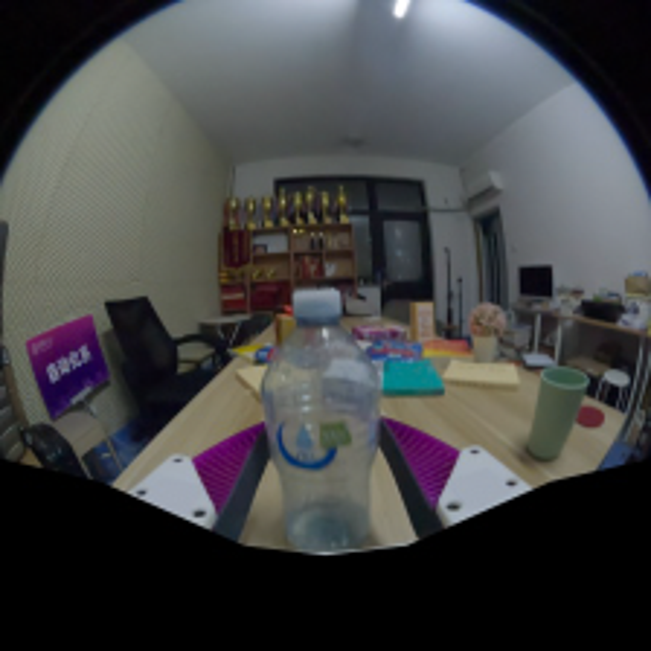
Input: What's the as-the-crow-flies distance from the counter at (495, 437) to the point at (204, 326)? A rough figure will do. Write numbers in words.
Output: Two hundred ninety-six centimetres.
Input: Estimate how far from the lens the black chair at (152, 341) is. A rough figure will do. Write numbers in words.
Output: One hundred twenty-six centimetres.
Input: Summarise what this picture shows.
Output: A fisheye view of an office shows a clear plastic bottle between a gripper's purple fingers above a wooden table, with a green cup, books and a shelf of trophies beyond.
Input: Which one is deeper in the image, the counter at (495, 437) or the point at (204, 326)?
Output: The point at (204, 326).
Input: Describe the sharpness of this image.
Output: Low resolution and slightly blurry
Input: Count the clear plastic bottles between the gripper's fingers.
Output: One
